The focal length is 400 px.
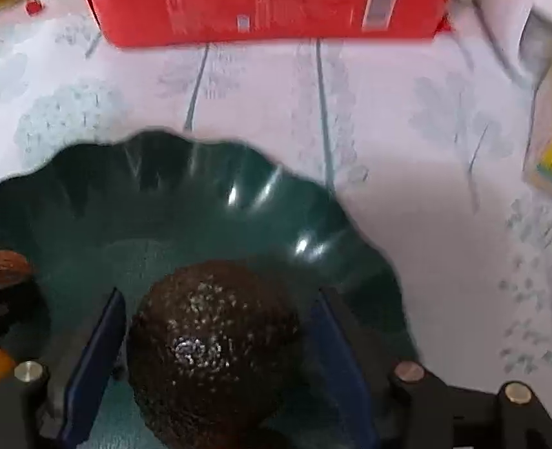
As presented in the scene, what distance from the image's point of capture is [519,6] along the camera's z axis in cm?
22.1

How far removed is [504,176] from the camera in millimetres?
225

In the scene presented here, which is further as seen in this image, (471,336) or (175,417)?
(471,336)

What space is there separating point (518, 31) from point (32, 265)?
1.188 feet

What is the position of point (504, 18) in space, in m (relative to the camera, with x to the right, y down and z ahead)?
(0.194, -0.158, 0.250)

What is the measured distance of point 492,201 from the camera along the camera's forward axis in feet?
0.707

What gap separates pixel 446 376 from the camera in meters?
0.168

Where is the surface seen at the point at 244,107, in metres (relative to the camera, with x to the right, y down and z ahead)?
(-0.019, -0.074, 0.243)

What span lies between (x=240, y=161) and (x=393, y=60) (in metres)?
0.165

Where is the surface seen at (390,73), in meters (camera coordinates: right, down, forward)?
(0.086, -0.107, 0.265)

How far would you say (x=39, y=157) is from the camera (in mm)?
218

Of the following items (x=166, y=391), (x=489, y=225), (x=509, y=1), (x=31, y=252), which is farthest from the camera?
(x=509, y=1)

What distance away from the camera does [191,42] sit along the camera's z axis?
26.6cm

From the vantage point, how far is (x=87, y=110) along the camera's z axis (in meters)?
0.239

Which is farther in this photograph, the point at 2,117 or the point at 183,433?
the point at 2,117

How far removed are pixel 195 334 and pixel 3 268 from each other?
10.6cm

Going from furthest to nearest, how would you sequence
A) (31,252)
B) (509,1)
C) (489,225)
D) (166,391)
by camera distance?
(509,1)
(489,225)
(31,252)
(166,391)

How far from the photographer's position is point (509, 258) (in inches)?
7.79

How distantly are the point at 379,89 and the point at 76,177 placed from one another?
202mm

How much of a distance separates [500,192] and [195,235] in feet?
0.603

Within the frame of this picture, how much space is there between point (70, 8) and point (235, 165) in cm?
28.1

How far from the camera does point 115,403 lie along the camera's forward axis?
0.150m
